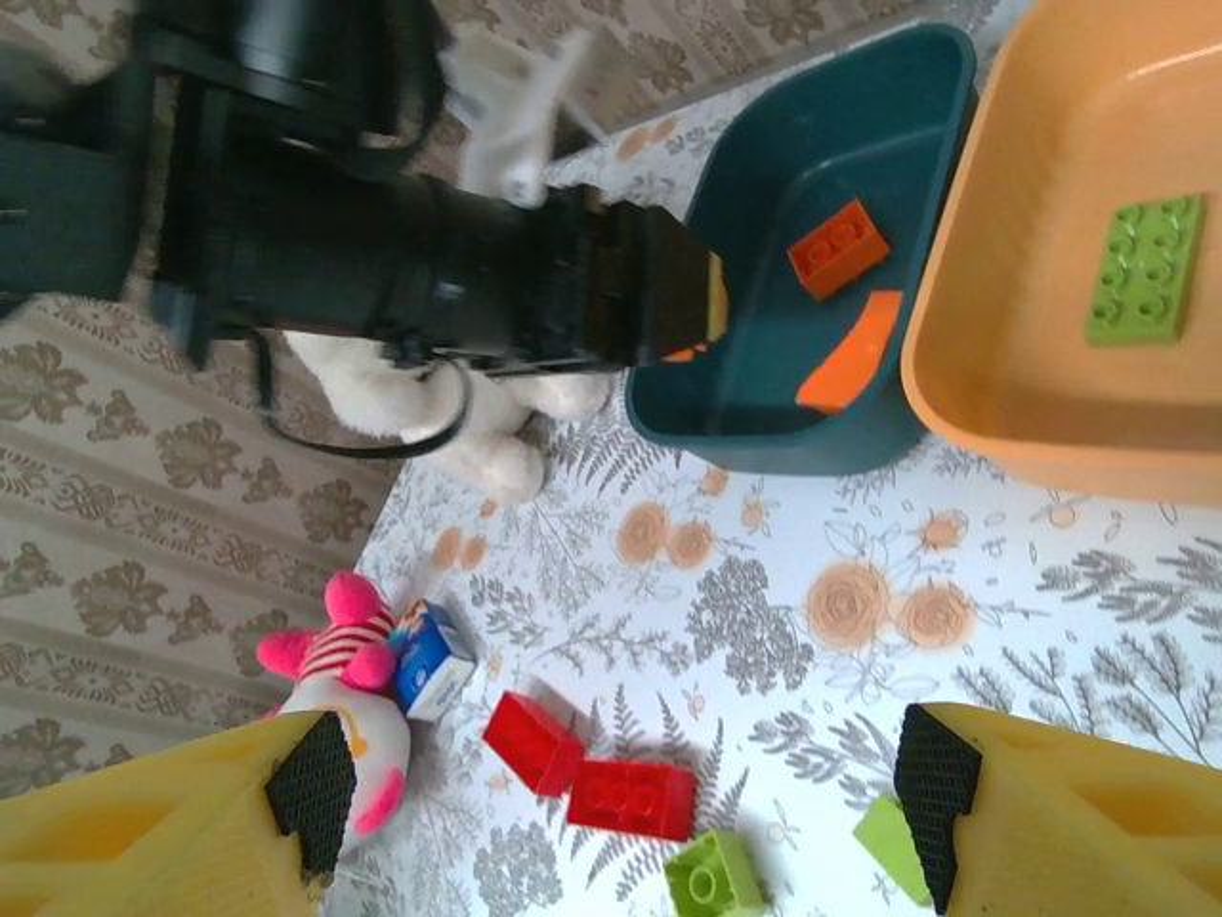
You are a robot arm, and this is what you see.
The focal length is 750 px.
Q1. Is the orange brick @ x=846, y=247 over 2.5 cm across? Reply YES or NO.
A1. YES

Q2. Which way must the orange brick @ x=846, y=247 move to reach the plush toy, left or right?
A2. left

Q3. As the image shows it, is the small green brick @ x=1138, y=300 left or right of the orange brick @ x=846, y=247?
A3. right

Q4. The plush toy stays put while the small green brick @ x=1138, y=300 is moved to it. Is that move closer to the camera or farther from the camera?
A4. farther

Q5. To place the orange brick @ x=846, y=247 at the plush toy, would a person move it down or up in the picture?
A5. down

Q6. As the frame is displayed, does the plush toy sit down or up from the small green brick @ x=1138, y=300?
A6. down

